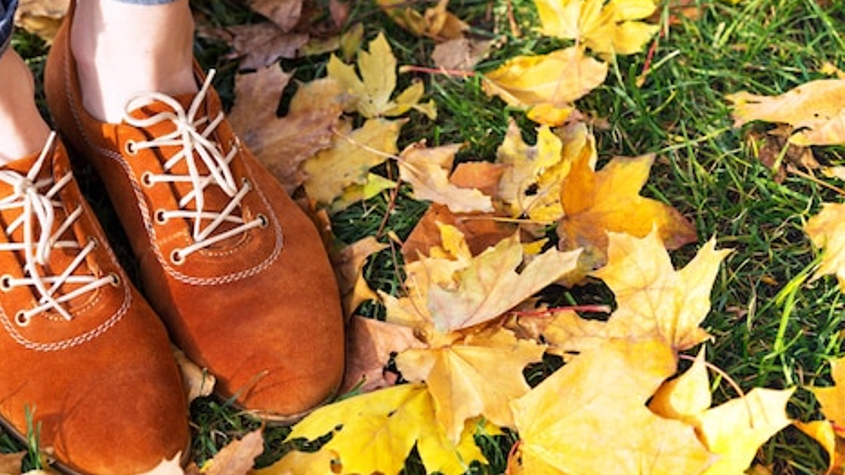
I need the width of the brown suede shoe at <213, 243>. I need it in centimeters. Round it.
Maybe 9 centimeters.
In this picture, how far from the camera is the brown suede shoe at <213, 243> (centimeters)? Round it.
94 centimeters from the camera.
